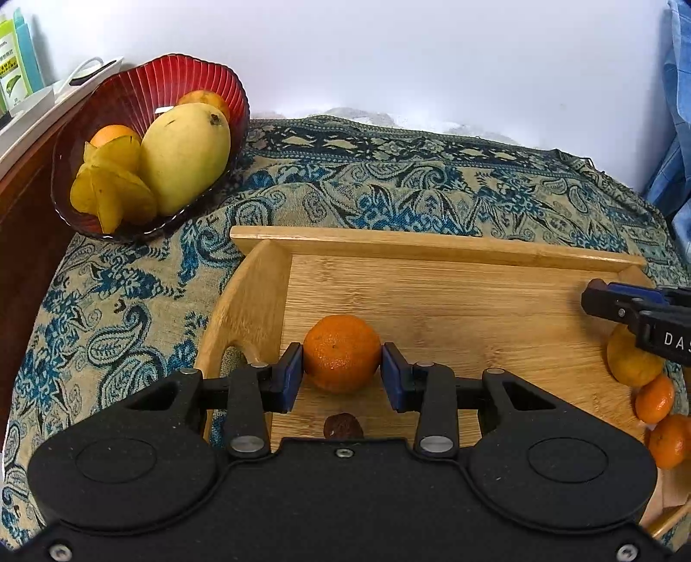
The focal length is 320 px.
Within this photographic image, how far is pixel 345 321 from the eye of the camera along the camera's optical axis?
0.154 metres

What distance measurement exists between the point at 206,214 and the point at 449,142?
30.6 centimetres

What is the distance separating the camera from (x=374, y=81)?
15.67 inches

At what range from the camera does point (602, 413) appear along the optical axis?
156 mm

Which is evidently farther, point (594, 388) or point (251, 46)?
point (251, 46)

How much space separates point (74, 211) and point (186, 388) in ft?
0.853

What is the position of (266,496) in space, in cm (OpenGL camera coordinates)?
(-1.4, -3.9, -4.6)

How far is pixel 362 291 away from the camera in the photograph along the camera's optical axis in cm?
20.8

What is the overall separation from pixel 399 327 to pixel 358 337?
5.5 cm

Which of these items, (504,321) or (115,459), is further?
(504,321)

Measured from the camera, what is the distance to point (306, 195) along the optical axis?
0.782 feet

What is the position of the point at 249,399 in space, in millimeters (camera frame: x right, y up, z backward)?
(-25, -34, -80)

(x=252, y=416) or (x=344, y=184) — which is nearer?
(x=252, y=416)

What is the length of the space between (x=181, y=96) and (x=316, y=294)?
273 millimetres

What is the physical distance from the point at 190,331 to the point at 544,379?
23.3cm

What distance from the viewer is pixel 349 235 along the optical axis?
21.5cm

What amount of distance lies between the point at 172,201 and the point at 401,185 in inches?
7.67

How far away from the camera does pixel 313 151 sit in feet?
1.053

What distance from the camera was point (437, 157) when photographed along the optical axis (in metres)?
0.331

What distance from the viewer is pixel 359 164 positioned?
0.292 m

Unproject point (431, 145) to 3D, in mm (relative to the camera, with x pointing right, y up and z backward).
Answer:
(104, 153, -354)

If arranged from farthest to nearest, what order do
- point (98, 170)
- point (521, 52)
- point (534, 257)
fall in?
point (521, 52) > point (534, 257) > point (98, 170)

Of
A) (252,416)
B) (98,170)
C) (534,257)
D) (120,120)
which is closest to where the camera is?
(252,416)
